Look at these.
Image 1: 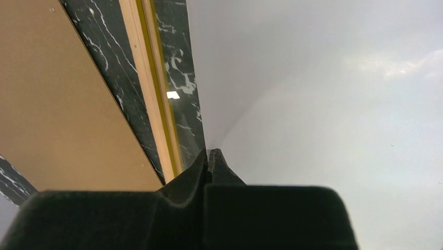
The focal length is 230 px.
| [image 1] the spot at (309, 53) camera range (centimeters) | 18 |
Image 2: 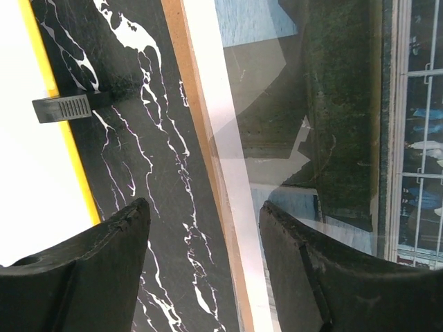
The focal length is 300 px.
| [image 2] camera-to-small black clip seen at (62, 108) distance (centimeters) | 16 |
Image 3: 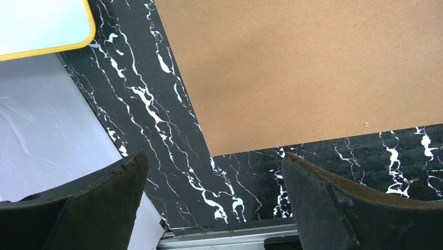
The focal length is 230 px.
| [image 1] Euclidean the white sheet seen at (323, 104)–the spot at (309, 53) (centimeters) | 5 |
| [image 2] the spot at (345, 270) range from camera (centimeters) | 6 |
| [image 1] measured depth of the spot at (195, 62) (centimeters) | 21 |
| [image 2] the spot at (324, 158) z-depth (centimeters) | 12 |
